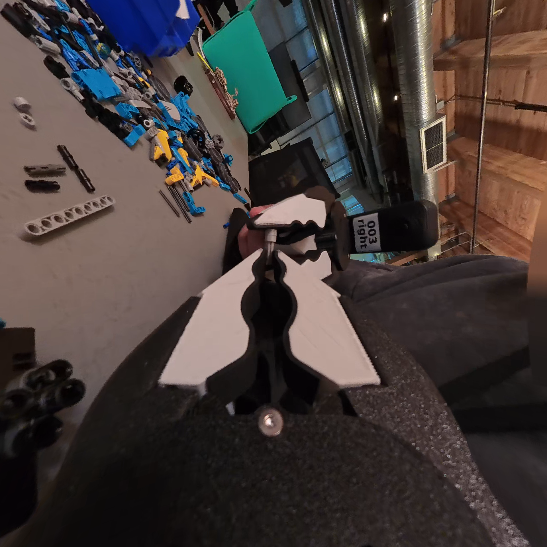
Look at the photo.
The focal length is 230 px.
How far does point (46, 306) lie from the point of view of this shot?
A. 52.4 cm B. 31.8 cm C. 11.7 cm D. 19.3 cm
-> C
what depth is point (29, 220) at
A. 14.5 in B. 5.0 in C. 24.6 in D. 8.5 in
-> B
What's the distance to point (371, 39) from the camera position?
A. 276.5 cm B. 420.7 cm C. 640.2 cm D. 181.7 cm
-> B
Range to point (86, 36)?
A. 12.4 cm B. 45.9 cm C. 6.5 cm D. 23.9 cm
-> D
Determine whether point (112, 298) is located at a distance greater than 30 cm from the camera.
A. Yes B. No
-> B
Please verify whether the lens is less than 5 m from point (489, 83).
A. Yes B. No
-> A
